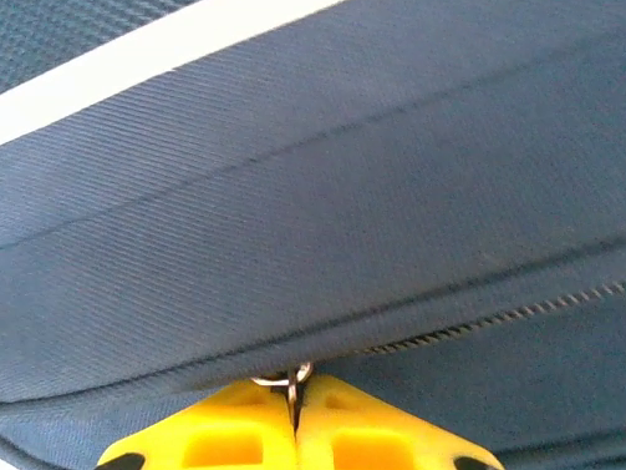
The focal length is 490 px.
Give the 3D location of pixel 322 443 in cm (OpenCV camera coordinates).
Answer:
(0.1, 2.8, 6.7)

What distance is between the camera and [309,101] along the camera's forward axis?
6.3 centimetres

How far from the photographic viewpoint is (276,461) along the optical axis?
62 mm

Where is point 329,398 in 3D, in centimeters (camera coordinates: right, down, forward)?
(0.3, 2.7, 8.2)

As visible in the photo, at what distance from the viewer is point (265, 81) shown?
0.204 feet

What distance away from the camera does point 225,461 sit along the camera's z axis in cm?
7.3

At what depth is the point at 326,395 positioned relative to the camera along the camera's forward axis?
0.270 feet

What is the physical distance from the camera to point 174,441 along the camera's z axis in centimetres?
6.6

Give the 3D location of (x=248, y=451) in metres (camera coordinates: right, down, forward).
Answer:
(-0.010, 0.032, 0.072)

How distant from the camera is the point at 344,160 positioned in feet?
0.213

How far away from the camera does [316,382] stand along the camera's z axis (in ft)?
0.283

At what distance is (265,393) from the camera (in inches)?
3.25
